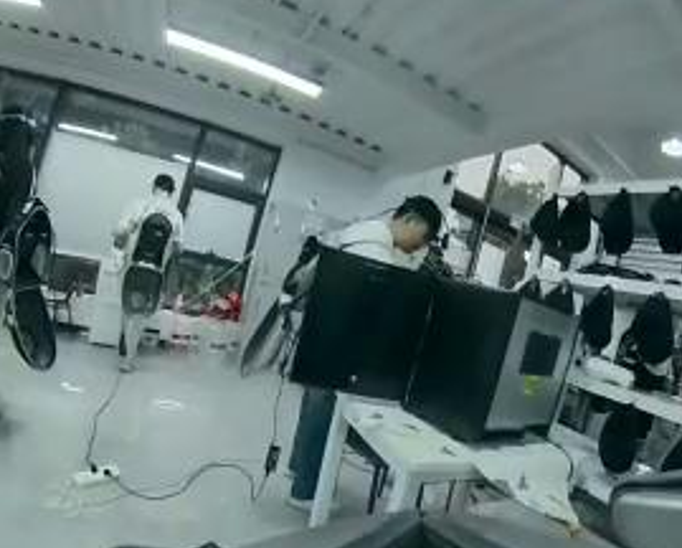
point <399, 24> distance from lens: 8.0 ft.
point <498, 166> to point <399, 24> straight line: 13.3 ft.
point <493, 181> z distance from camera: 19.3 ft.
range delta point <401, 41> minus point <510, 460>: 5.5 ft.
Distance (point <493, 181>, point <642, 404>): 17.7 ft.
point <642, 404> depth: 3.4 ft.
range to point <498, 166>: 19.2 ft.
